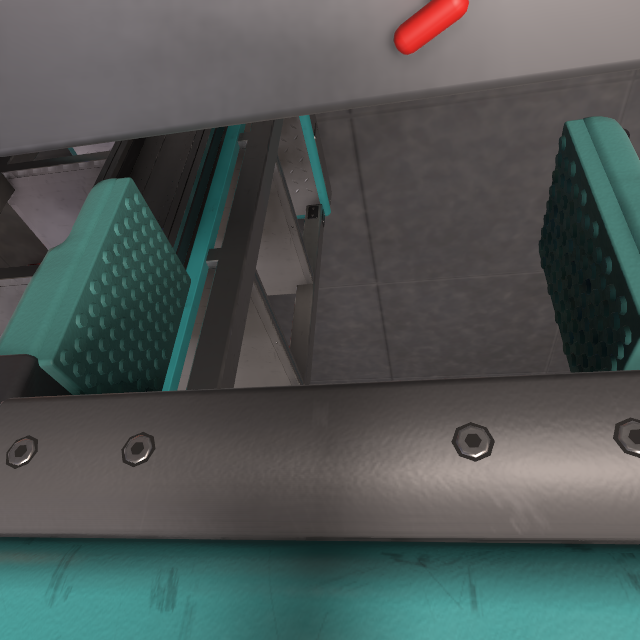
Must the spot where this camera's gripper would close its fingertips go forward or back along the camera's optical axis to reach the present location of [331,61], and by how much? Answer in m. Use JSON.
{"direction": "forward", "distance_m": 0.127}

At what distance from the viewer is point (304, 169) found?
1171 millimetres

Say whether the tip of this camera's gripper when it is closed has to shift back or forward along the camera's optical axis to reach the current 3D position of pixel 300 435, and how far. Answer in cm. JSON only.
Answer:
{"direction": "back", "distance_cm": 6.2}

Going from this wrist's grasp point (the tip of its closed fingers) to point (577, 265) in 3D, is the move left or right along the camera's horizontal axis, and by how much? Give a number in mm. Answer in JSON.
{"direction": "right", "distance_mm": 45}

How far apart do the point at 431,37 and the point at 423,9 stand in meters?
0.012

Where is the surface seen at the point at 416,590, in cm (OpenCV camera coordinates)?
(1.0, 2.7, 5.3)

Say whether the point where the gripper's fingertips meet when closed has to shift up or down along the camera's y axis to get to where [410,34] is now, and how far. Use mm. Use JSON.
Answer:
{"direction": "up", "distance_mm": 101}

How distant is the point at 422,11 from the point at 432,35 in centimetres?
1.1

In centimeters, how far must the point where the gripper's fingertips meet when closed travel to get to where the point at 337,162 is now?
124.7

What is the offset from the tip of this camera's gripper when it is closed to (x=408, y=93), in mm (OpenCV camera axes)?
(39, -90, 139)

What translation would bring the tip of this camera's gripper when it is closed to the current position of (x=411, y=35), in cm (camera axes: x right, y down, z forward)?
(3.5, -10.0, 10.3)

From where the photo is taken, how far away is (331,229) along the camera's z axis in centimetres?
150.5

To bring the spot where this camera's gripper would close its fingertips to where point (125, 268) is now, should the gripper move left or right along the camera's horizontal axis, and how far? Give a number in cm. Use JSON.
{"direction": "left", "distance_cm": 5.0}

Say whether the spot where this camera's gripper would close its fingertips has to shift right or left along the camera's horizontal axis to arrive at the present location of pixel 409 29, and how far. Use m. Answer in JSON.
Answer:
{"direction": "right", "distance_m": 0.034}

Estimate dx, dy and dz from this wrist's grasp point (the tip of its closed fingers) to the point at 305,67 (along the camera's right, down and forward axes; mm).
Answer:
(-13, -100, 131)

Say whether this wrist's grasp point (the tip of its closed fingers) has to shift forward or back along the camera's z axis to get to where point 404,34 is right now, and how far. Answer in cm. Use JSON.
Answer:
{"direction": "forward", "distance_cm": 10.4}

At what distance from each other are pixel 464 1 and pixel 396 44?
0.033 metres

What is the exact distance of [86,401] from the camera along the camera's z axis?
0.076m

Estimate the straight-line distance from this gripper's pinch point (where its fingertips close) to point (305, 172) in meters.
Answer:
1.094

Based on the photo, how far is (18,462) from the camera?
2.82 inches
